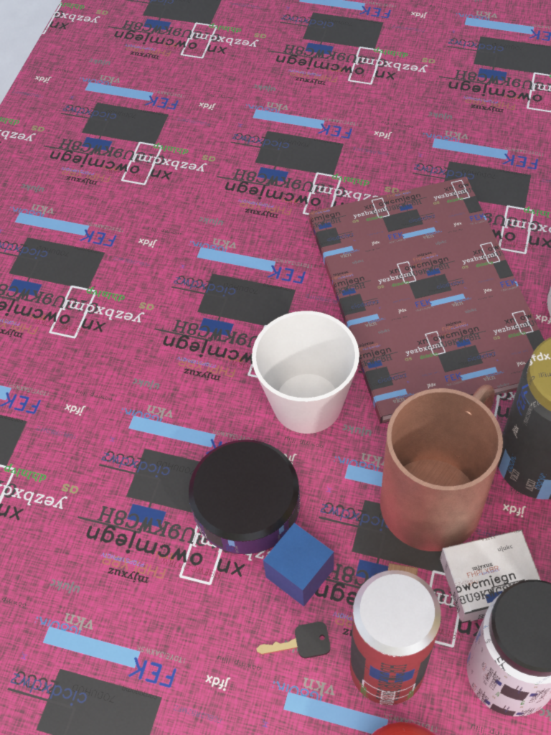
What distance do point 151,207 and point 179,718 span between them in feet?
1.56

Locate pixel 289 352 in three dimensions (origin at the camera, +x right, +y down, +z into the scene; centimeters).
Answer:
(1.2, -1.3, 80.7)

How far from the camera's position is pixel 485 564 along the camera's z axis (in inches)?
28.19

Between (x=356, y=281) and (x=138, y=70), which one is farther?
(x=138, y=70)

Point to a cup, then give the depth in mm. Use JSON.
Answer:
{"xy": [305, 368], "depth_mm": 827}

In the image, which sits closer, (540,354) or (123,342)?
(540,354)

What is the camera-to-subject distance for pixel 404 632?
58.2 cm

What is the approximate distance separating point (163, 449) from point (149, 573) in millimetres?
106

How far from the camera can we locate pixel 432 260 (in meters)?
0.88

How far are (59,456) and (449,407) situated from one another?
323 millimetres

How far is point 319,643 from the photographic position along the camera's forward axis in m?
0.71

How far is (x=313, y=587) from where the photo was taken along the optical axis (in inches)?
28.36

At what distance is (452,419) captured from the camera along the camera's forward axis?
28.44 inches

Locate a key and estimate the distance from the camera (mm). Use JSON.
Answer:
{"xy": [303, 642], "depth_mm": 712}

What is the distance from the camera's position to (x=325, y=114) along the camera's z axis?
3.274 ft

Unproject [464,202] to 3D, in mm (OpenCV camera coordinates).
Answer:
(176, -154, 911)

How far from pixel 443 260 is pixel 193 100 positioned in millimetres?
329

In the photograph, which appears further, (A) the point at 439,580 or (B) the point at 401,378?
(B) the point at 401,378

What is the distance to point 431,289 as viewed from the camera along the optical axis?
86.1 cm
